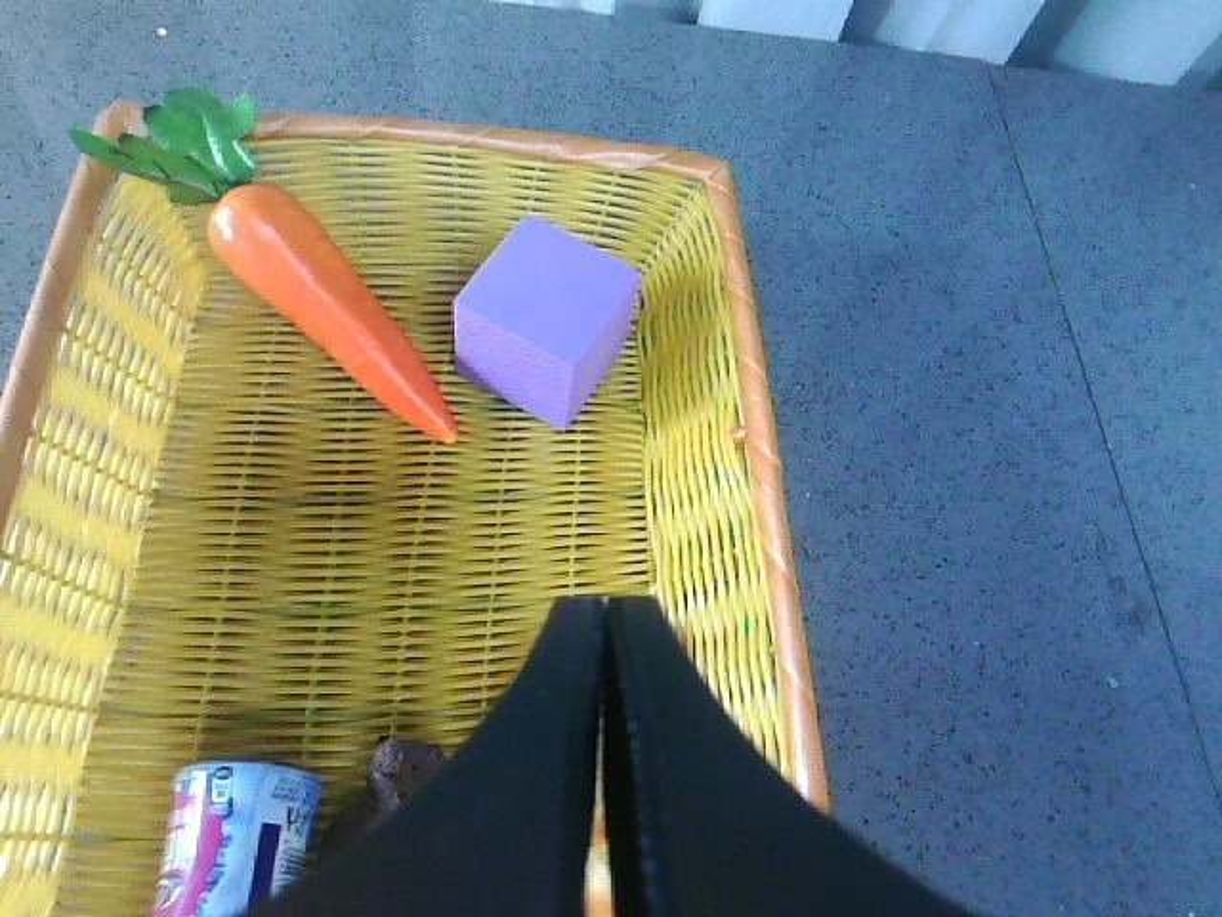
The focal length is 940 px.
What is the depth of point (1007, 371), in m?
0.508
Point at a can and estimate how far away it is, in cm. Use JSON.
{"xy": [239, 841], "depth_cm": 29.8}
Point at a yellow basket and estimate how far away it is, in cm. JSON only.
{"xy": [115, 554], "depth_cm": 36.9}
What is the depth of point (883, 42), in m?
0.621
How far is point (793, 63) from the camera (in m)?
0.596
